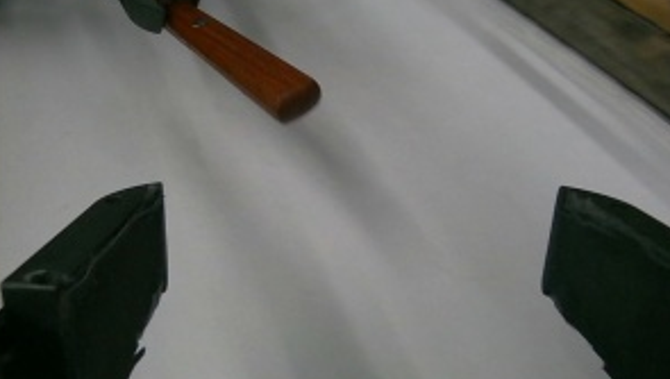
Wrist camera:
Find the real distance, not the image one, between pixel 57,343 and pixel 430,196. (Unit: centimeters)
My estimate is 14.8 centimeters.
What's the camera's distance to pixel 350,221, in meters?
It's 0.185 meters away.
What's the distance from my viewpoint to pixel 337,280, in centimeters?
It's roughly 17.1 centimeters from the lens.
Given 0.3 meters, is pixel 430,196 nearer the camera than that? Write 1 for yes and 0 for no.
1
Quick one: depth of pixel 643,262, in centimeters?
Roughly 7.4 centimeters from the viewpoint.
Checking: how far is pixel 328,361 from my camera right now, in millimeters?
Approximately 154 millimeters.
